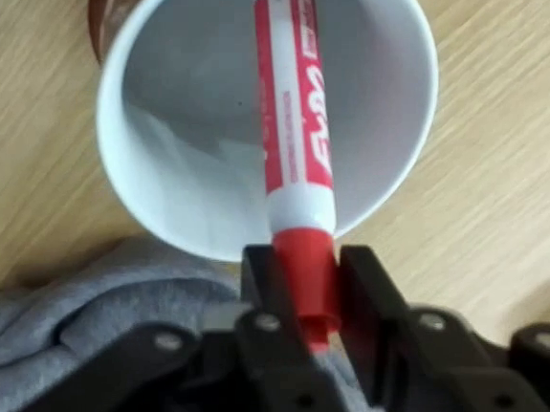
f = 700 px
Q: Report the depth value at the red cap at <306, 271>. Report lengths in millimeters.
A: The distance between the lens and the red cap at <306, 271> is 167 mm.
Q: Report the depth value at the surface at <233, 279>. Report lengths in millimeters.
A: The distance between the lens and the surface at <233, 279> is 279 mm.
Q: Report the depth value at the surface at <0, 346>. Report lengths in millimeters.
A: The distance between the lens and the surface at <0, 346> is 260 mm.
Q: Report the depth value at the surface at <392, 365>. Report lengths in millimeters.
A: The distance between the lens and the surface at <392, 365> is 136 mm.
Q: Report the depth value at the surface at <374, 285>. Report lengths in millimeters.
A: The distance between the lens and the surface at <374, 285> is 150 mm.
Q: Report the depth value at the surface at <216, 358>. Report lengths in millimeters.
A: The distance between the lens and the surface at <216, 358> is 124 mm.
